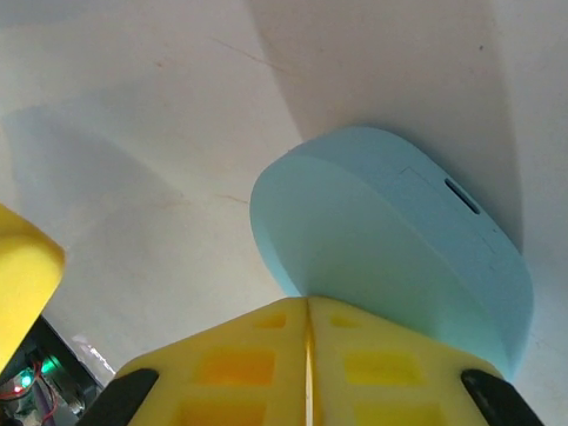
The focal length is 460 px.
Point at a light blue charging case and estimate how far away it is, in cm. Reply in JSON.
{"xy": [360, 221], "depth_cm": 7.9}
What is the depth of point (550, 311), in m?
0.090
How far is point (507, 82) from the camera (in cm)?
7.9
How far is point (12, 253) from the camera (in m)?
0.098
